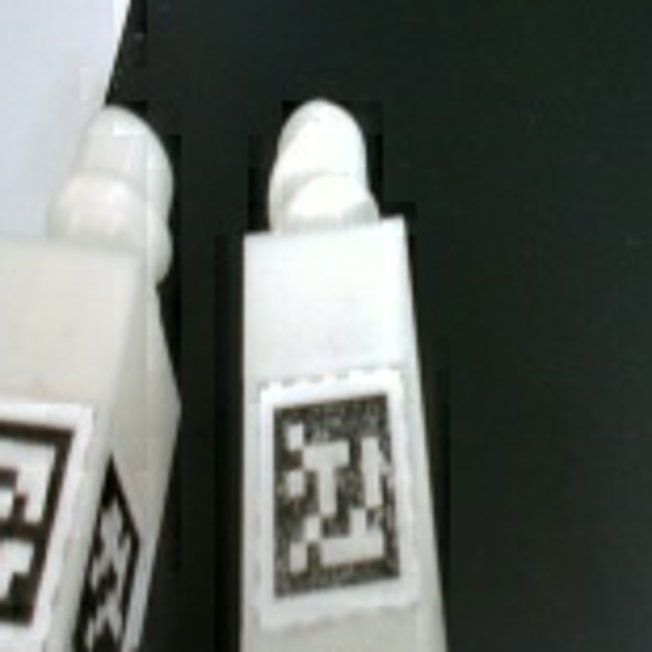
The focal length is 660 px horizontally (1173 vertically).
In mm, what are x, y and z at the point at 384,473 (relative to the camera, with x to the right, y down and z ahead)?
(9, 13, 105)

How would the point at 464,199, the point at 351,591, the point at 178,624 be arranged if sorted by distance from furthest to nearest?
the point at 464,199 → the point at 178,624 → the point at 351,591

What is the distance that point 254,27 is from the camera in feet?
0.634

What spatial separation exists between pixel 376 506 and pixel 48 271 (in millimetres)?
65

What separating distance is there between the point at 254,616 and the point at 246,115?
0.099 meters

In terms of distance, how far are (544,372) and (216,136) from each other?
9.0 cm

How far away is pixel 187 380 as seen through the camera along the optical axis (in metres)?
0.152

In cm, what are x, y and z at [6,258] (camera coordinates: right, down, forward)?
(-5.7, -0.7, 12.6)

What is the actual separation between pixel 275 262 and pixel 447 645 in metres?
0.053

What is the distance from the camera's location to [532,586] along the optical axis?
0.131 metres

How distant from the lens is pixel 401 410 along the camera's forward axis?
109 mm

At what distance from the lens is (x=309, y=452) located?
0.107 metres

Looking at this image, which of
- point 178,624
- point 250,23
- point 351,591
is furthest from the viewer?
point 250,23

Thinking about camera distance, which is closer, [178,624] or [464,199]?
[178,624]

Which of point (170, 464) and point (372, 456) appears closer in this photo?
point (372, 456)

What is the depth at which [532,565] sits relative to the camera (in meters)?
0.132

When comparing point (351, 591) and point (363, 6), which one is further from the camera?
point (363, 6)

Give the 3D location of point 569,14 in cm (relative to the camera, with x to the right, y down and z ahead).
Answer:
(7.2, -5.2, 19.2)

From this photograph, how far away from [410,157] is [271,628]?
0.313ft

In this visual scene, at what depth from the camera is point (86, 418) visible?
0.114 metres

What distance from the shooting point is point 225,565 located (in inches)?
5.35

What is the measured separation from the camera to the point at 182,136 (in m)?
0.179
